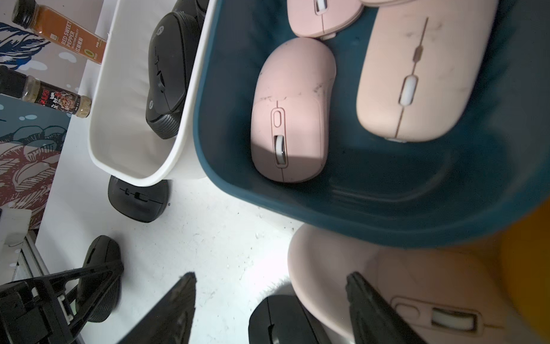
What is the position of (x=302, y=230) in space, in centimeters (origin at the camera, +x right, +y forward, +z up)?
(1.9, 14.4, -3.9)

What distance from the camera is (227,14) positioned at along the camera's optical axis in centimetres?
13.8

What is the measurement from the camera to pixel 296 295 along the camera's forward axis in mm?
143

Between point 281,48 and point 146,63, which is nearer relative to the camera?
point 281,48

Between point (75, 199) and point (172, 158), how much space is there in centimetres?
36.7

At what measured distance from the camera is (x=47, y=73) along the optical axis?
1.368ft

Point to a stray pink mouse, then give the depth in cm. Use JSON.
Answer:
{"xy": [420, 289], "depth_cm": 9.5}

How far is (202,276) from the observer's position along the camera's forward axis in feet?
0.65

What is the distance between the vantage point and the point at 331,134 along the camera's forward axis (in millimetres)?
152

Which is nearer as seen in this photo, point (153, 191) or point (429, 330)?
point (429, 330)

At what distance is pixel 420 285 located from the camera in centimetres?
9.6

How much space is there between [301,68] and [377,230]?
105mm

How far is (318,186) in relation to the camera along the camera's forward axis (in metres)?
0.15

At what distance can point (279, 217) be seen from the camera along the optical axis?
6.63 inches

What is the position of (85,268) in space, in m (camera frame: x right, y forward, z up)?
(-0.215, 0.224, -0.102)

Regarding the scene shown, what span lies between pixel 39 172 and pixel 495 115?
2.390 feet

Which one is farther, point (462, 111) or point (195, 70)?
point (195, 70)

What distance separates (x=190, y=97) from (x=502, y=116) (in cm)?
16.4
